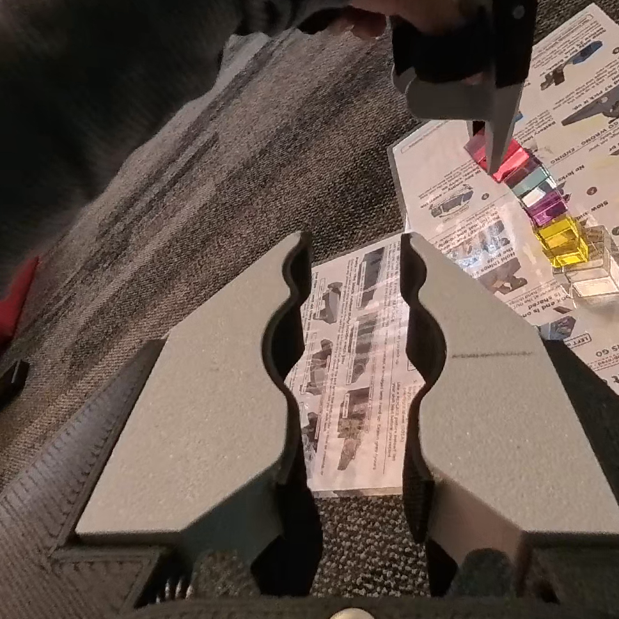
Question: Quick one: depth of the smaller sheet at [355, 375]?
Answer: 53.2cm

Question: how about the point at [608, 64], is it farther than 73cm from the camera
Return a boolean.
Answer: False

Question: Tell me: the point at [74, 140] or the point at [318, 173], which is nearer the camera?
Answer: The point at [74, 140]

